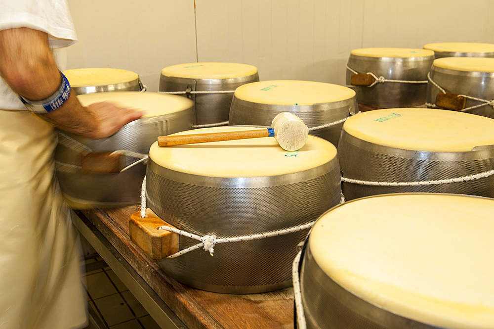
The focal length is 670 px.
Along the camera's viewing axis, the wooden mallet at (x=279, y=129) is 1.49 m out.
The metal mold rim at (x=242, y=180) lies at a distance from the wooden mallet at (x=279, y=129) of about 0.21 m.
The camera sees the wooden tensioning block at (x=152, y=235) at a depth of 1.37 m.
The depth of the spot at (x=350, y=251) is 1.10 m.
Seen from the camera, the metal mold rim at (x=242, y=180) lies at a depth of 1.33 m.
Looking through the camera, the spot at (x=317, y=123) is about 1.83 m away.
